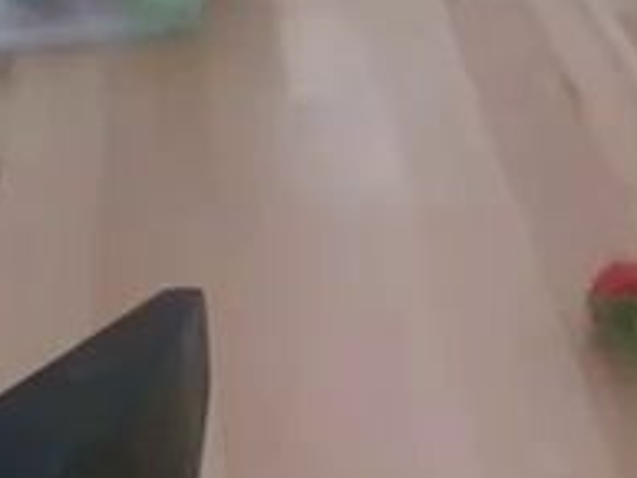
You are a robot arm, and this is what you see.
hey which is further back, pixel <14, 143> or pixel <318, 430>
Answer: pixel <14, 143>
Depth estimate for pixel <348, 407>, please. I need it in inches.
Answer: 16.4
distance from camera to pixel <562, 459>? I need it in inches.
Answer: 15.6
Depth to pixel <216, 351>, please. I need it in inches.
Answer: 17.3
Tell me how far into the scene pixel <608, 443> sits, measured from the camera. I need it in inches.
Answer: 15.8
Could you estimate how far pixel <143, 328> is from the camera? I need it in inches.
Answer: 3.9
